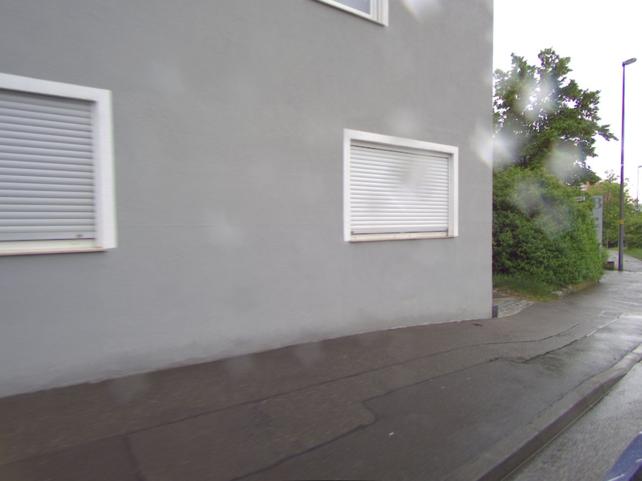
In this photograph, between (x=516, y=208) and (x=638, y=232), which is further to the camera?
(x=638, y=232)

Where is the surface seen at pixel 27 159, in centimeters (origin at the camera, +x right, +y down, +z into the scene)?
(-236, -63, 328)

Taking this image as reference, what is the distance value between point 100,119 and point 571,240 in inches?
425

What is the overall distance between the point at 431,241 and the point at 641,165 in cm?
5329

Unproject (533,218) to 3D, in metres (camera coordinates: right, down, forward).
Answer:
(5.75, -0.57, 10.58)

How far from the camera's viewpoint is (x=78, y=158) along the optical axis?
11.4ft

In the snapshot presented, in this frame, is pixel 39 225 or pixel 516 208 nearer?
pixel 39 225

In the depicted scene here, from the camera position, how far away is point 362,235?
5324 millimetres

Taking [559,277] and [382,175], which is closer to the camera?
[382,175]

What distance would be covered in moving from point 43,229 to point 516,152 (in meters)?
19.3

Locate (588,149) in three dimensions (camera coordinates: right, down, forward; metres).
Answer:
(12.63, -4.14, 18.34)

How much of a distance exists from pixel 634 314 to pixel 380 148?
6428 mm

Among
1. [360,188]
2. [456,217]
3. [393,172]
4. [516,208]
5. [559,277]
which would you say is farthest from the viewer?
[516,208]

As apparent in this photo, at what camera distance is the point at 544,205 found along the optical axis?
10610 mm

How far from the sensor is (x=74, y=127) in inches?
136

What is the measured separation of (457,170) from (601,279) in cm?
999

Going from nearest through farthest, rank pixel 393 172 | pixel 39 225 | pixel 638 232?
pixel 39 225 → pixel 393 172 → pixel 638 232

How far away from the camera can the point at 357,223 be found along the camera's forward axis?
5.24 meters

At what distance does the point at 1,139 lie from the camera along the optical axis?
319 cm

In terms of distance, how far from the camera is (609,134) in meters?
16.4

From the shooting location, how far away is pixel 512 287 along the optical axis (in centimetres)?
955

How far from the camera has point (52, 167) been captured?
132 inches

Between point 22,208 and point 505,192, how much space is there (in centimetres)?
1088
